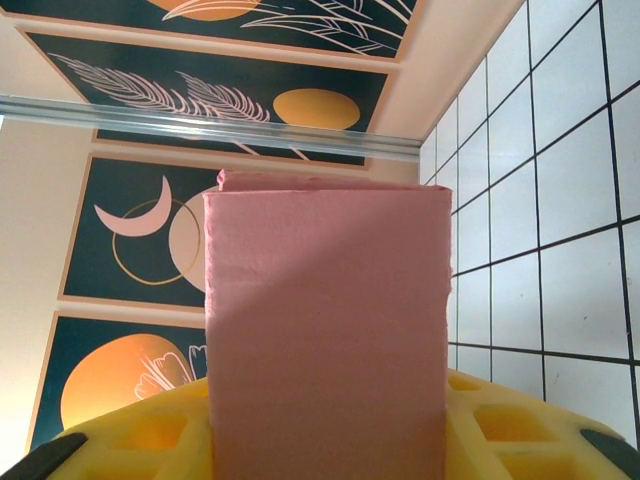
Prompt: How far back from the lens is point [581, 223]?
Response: Its depth is about 33.5 cm.

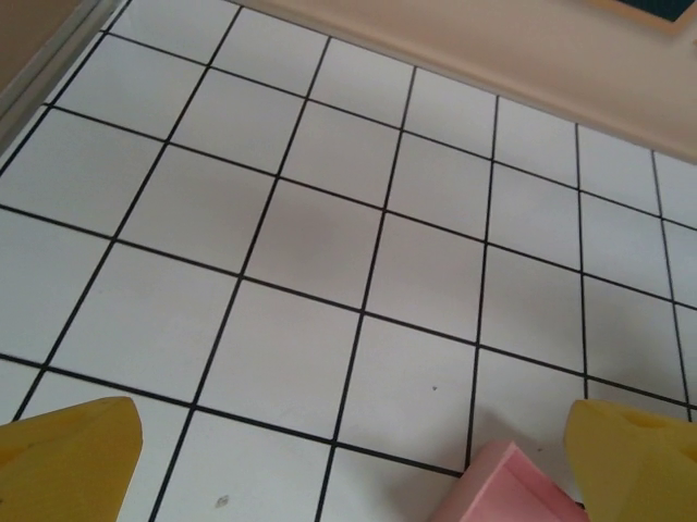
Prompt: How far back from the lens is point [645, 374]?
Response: Its depth is about 37.6 cm.

